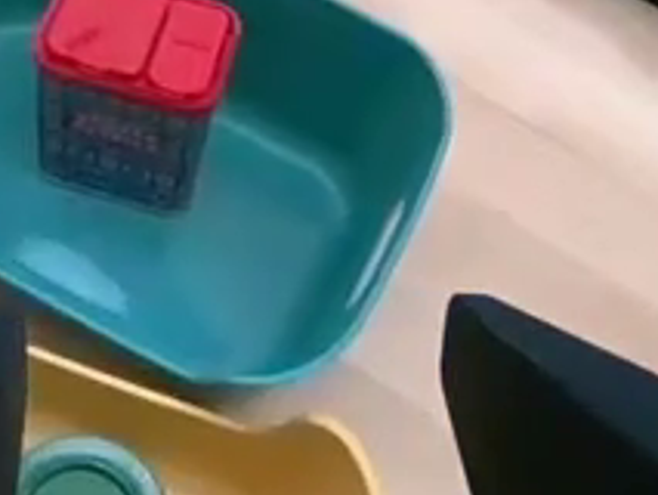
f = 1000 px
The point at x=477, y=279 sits 42.0 centimetres from the camera.
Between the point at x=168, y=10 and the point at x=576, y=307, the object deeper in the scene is the point at x=576, y=307.
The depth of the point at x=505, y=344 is 9.9 centimetres.
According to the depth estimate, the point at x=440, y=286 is 41.5 centimetres from the camera.
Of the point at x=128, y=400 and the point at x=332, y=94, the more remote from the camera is the point at x=332, y=94.
